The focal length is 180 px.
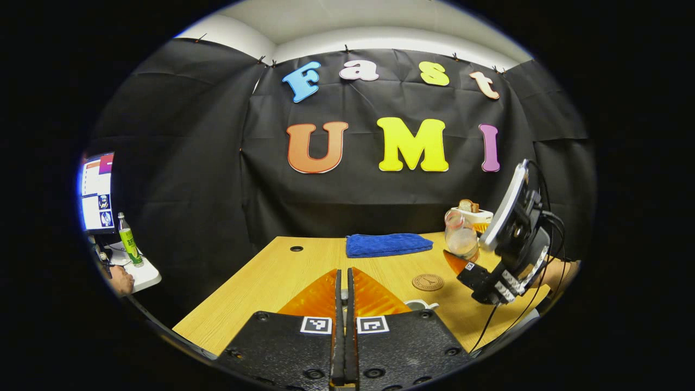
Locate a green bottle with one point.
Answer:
(129, 239)

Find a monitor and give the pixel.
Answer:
(96, 193)

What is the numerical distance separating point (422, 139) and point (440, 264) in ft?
2.033

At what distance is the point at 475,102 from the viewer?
0.612 meters

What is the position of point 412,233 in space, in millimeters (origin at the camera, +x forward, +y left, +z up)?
(768, -320, -195)

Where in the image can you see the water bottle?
(460,234)

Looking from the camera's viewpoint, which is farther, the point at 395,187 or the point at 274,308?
the point at 395,187

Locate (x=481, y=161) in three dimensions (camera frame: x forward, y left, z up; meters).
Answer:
(0.672, -0.699, 0.209)

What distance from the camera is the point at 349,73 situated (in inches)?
30.36

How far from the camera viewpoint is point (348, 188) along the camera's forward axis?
2.547ft

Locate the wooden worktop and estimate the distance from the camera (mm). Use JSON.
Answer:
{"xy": [260, 285], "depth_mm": 370}

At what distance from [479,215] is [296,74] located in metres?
1.316

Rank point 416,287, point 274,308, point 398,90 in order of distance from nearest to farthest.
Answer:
point 274,308, point 416,287, point 398,90

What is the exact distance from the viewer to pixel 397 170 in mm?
756

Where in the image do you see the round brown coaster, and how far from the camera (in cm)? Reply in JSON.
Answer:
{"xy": [428, 282], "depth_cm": 37.9}

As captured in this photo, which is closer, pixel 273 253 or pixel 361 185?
pixel 273 253

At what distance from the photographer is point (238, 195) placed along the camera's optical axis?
774 millimetres

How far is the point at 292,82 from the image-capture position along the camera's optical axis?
0.815m

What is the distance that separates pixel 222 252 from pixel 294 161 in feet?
2.082

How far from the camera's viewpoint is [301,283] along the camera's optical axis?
404mm

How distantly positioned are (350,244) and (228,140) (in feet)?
2.681

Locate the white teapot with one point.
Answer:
(421,305)

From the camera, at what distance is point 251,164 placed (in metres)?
0.795
